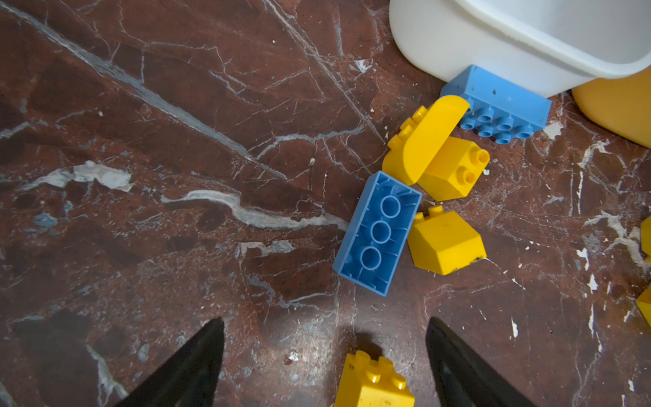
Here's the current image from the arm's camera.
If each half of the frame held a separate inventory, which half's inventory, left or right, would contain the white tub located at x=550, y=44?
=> right
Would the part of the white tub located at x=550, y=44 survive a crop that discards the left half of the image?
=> yes
